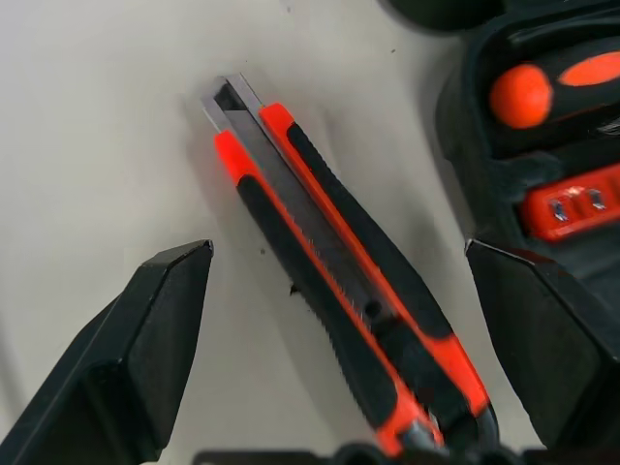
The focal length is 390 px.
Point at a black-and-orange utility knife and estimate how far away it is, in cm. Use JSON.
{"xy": [418, 391], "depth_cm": 9.3}
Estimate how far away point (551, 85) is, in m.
0.123
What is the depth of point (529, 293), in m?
0.074
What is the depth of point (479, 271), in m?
0.097
